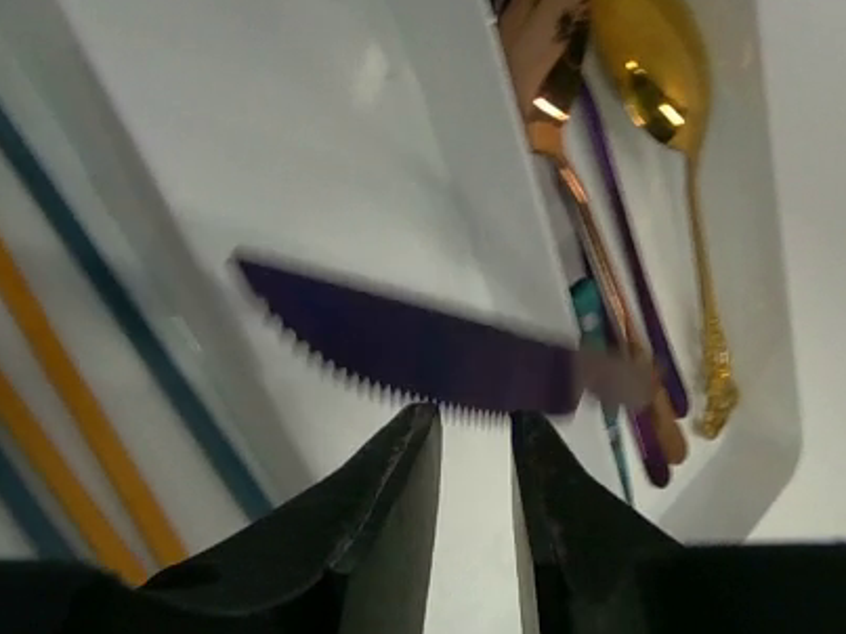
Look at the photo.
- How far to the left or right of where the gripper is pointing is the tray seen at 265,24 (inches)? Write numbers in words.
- Left by two inches.
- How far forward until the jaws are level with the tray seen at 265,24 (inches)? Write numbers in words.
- Three inches.
